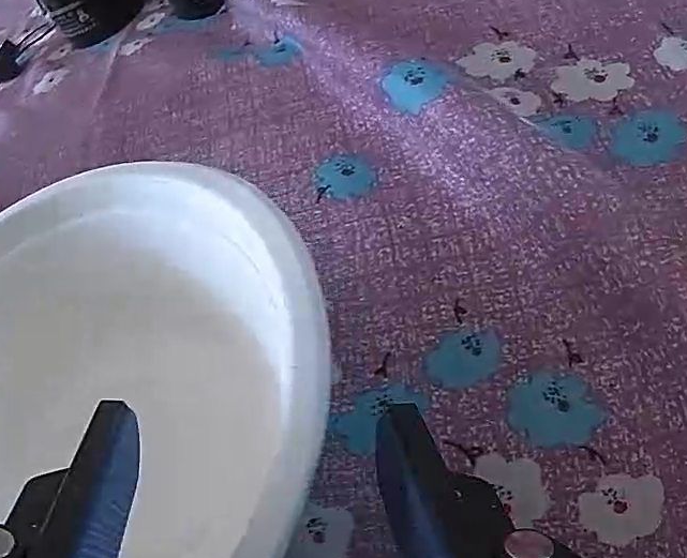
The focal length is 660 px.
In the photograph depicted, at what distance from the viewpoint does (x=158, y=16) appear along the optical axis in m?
0.365

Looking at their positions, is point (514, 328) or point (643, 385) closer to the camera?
point (643, 385)

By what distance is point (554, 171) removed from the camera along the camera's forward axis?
6.87 inches

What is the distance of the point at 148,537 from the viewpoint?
0.152 meters

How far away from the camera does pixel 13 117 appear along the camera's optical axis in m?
0.352

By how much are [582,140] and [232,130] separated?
136 mm

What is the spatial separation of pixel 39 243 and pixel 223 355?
6.6 cm

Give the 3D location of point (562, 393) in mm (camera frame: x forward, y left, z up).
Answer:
(146, -51, -27)

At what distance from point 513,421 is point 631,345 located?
33 mm

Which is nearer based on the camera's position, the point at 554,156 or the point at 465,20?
the point at 554,156

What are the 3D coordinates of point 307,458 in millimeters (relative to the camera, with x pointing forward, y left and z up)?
(101, 5, -28)

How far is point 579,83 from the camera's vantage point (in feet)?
0.672

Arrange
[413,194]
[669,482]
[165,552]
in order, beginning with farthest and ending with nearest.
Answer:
[413,194] → [165,552] → [669,482]

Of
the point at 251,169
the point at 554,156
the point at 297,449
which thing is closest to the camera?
the point at 297,449

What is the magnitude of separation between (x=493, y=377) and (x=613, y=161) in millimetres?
77

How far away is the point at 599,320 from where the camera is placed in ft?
0.500

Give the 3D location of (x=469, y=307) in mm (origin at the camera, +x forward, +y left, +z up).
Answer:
(170, -33, -8)

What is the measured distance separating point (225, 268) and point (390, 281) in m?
0.052

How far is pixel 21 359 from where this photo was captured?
0.178 metres

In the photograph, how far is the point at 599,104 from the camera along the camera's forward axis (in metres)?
0.196

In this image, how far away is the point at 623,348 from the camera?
0.479 feet

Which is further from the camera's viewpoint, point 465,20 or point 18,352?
point 465,20

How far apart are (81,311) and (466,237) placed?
11.1 cm
